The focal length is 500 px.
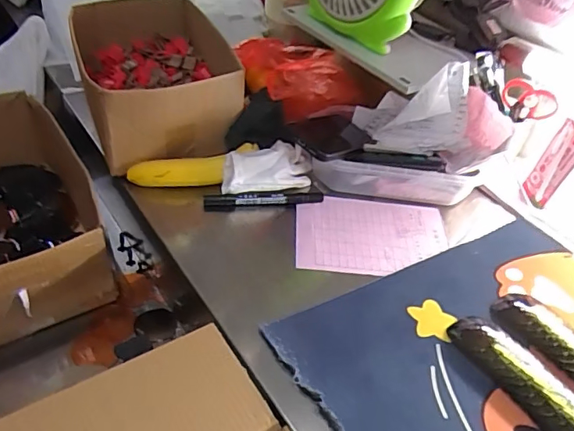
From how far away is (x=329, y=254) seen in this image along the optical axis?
2.119 feet

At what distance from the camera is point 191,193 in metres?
0.723

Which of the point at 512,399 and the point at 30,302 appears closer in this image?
the point at 512,399

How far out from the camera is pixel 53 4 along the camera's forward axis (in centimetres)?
111.8

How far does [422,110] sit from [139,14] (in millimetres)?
525

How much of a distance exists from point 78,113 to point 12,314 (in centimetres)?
43.2

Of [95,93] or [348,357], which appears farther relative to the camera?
[95,93]

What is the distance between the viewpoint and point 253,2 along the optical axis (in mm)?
1194

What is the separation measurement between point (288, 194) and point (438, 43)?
1.142 feet

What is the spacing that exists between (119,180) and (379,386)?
46.3 cm

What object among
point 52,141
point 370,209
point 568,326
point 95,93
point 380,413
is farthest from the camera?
point 52,141

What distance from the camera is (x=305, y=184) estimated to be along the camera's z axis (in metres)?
0.739

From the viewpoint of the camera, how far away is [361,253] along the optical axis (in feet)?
2.143

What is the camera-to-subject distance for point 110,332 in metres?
0.694

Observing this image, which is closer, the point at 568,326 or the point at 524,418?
the point at 524,418

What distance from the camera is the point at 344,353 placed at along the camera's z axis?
0.526 meters

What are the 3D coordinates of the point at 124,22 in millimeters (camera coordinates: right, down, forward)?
(-291, -342, 902)

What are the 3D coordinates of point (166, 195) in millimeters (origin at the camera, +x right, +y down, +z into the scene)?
(-176, -29, 723)

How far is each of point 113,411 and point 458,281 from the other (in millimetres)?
426

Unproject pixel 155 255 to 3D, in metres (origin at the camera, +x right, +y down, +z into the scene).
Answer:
(-0.213, 0.065, 0.788)

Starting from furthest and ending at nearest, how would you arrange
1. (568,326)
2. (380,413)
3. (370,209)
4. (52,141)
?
(52,141) → (370,209) → (568,326) → (380,413)

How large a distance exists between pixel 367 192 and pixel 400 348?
26.6 centimetres

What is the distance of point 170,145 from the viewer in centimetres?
72.9
